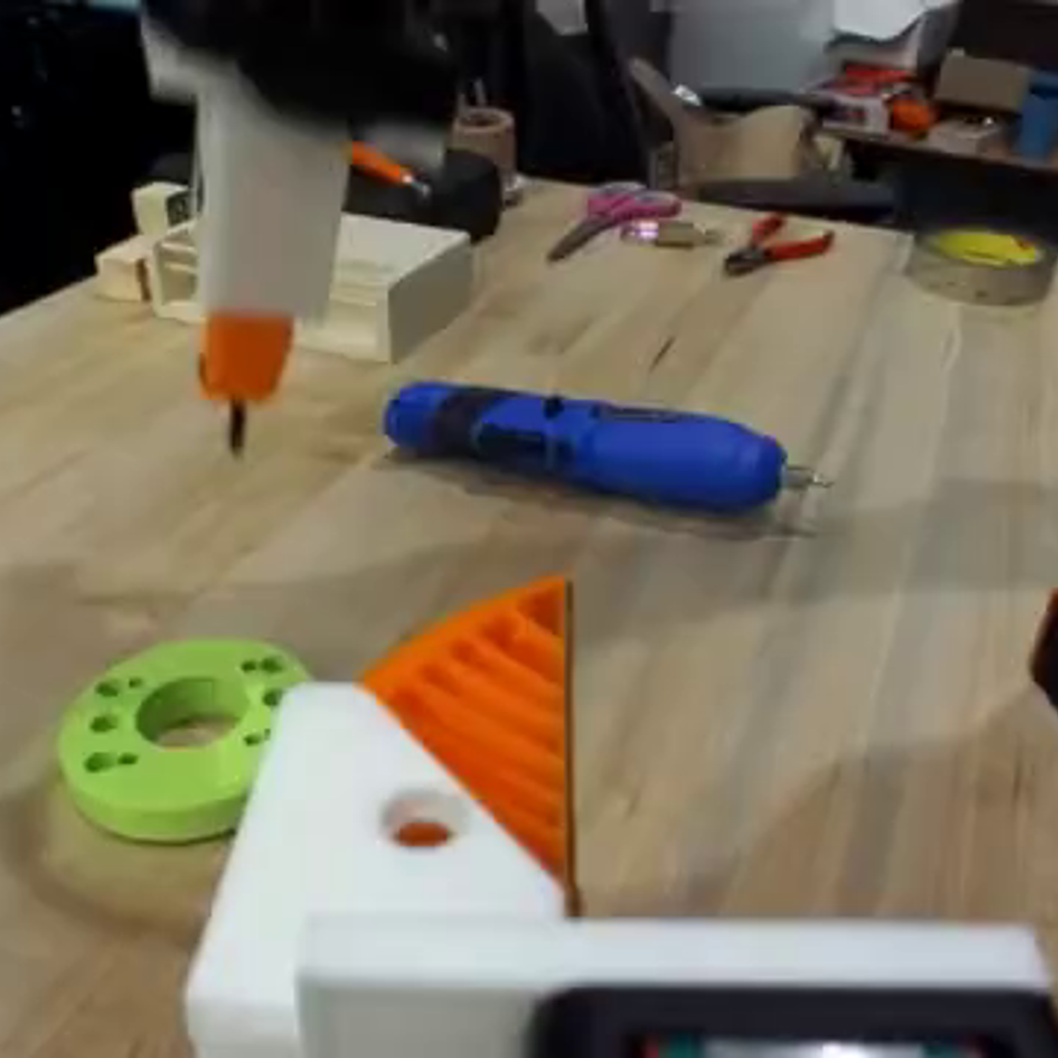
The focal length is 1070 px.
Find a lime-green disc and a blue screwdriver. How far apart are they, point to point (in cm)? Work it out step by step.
Lime-green disc: at (163, 792), depth ~ 34.6 cm
Blue screwdriver: at (645, 454), depth ~ 51.4 cm
Gap in the image plane ~ 21.0 cm
Depth gap = 51.4 - 34.6 = 16.8 cm
Total distance = sqrt(gap in the image plane**2 + depth gap**2) = sqrt(21.0**2 + 16.8**2) = 26.9 cm
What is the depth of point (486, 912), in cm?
12.0
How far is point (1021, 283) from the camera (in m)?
0.778
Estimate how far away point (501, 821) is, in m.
0.139
